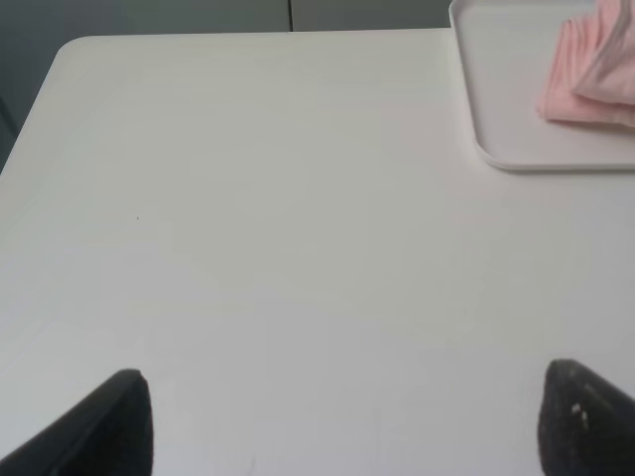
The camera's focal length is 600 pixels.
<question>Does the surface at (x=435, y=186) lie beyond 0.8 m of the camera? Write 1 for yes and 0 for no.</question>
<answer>0</answer>
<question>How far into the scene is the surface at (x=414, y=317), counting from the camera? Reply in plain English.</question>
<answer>Judging by eye, the surface at (x=414, y=317) is 0.427 m from the camera.</answer>
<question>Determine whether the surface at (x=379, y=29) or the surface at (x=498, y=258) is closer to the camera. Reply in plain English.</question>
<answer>Of the surface at (x=379, y=29) and the surface at (x=498, y=258), the lower depth value goes to the surface at (x=498, y=258).</answer>
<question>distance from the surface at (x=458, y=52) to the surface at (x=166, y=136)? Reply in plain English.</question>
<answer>The estimated distance from the surface at (x=166, y=136) to the surface at (x=458, y=52) is 0.297 m.</answer>
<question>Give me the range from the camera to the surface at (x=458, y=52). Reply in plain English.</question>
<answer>The surface at (x=458, y=52) lies at roughly 0.602 m from the camera.</answer>
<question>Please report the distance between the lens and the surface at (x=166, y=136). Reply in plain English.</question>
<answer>The photo places the surface at (x=166, y=136) at a depth of 0.548 m.</answer>
